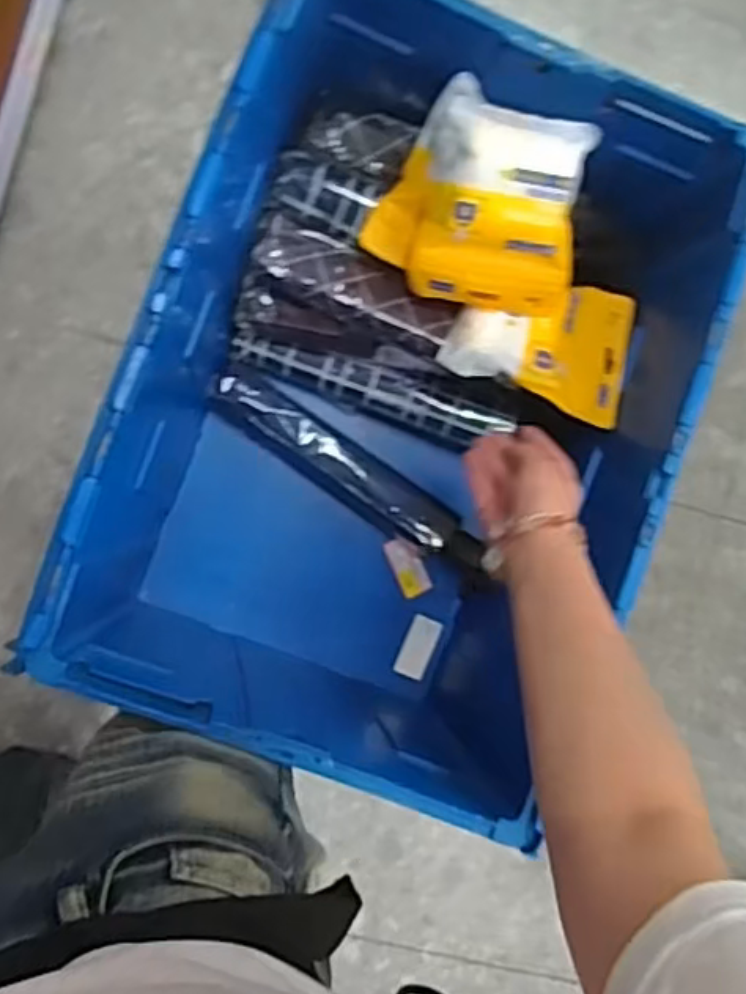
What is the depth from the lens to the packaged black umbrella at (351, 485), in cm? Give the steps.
Edges: (216, 380), (489, 572)
Physical span across the line of sight ~ 33.7 cm
Apparent span = sqrt((489 - 216)**2 + (572 - 380)**2) = 334 px
Focal length ~ 910 px
Depth = focal length * physical span / apparent span = 910 * 33.7 / 334 = 91.8 cm
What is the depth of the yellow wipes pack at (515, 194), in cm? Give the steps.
Edges: (471, 74), (426, 297)
Physical span across the line of sight ~ 18.6 cm
Apparent span = sqrt((471 - 426)**2 + (297 - 74)**2) = 227 px
Depth = focal length * physical span / apparent span = 910 * 18.6 / 227 = 74.6 cm
